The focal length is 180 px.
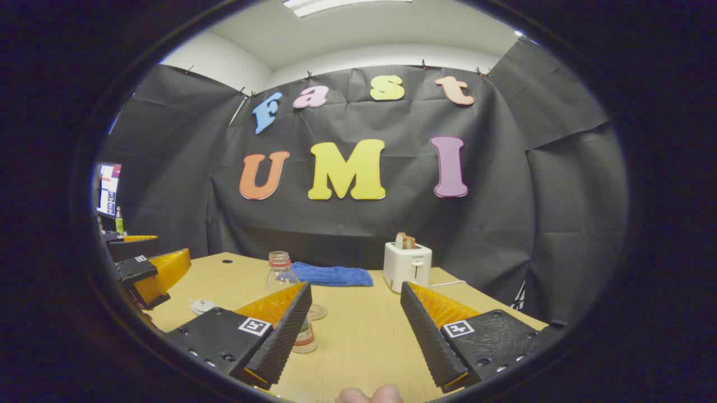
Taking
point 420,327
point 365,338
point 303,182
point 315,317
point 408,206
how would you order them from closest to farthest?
1. point 420,327
2. point 365,338
3. point 315,317
4. point 408,206
5. point 303,182

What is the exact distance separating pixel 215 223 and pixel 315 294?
0.931m

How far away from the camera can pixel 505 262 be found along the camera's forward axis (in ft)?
1.757

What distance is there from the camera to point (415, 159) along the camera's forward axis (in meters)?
0.725

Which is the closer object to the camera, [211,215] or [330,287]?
[330,287]

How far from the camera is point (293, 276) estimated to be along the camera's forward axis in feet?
0.725

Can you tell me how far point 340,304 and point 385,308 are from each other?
125 millimetres

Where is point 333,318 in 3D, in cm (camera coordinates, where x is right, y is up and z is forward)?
(-6.5, -31.0, 35.5)

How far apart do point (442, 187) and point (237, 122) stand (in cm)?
157.0

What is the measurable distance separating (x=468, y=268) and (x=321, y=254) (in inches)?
25.12

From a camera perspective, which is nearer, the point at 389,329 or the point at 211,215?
the point at 389,329

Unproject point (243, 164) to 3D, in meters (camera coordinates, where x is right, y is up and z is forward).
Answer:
(-0.744, 0.301, 0.950)

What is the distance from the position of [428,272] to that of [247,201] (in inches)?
37.73

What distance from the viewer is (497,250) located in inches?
22.07

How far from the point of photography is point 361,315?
37.1 centimetres

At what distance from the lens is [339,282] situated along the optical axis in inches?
22.74

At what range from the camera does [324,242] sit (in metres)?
0.750

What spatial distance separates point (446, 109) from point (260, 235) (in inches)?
48.40

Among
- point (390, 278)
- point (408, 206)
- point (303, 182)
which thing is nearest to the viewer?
point (390, 278)

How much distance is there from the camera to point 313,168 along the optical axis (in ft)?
2.718

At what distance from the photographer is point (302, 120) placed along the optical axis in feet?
2.977

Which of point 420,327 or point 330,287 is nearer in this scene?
point 420,327

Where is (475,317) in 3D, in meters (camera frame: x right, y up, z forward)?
(0.061, -0.066, 0.062)
